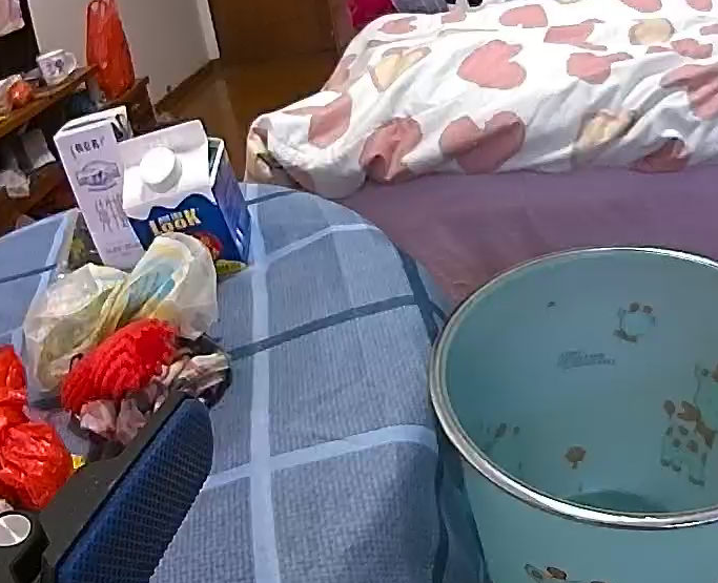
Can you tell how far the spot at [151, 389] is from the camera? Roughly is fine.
320 millimeters, roughly.

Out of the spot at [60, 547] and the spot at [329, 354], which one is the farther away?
That would be the spot at [329, 354].

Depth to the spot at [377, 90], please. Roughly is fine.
923 millimeters or so.

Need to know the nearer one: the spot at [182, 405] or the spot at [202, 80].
The spot at [182, 405] sits closer.

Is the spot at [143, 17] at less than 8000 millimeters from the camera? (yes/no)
Yes

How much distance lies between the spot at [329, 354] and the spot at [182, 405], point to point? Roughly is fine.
roughly 255 millimeters

